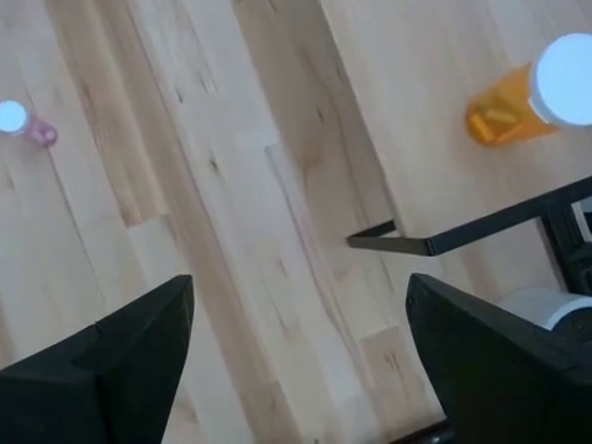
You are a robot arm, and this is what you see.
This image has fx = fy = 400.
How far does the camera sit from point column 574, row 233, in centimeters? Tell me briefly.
Estimated at 42.8 cm.
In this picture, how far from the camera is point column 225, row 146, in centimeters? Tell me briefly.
39.4 cm.
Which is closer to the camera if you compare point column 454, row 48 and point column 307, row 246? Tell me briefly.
I'd say point column 454, row 48.
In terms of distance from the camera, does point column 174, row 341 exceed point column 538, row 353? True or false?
True
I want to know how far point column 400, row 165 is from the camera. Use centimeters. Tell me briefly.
About 26.3 cm from the camera.
